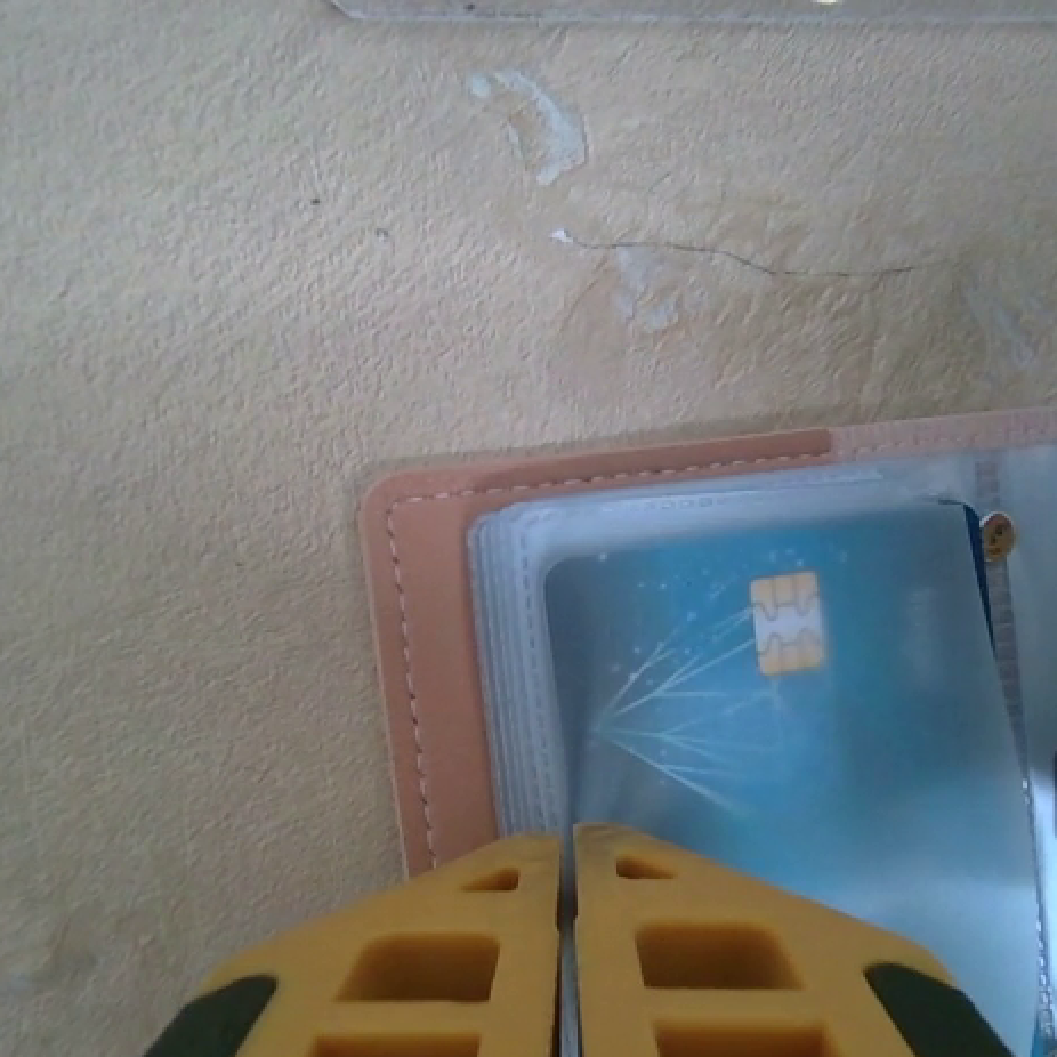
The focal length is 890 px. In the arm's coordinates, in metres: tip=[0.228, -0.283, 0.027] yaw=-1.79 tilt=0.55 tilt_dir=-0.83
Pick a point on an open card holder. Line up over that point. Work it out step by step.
Open card holder: at (423, 686)
Spot straight below the gripper: (527, 830)
Offset right in the image ≈ -0.012 m
Offset up in the image ≈ 0.019 m
Image right, in the arm's axes = (cos(yaw), sin(yaw)) = (cos(-1.79), sin(-1.79)) = (-0.217, -0.976)
Image up, in the arm's axes = (-sin(yaw), cos(yaw)) = (0.976, -0.217)
Move = offset right * image right + offset up * image up = -0.012 * (-0.217, -0.976) + 0.019 * (0.976, -0.217) = (0.021, 0.008) m
Target = tip + move = (0.228, -0.283) + (0.021, 0.008) = (0.249, -0.275) m
Distance to move = sqrt(0.021^2 + 0.008^2) = 0.022 m
Lined up to begin with (within 0.02 m)? 0.022 >= 0.02, so no
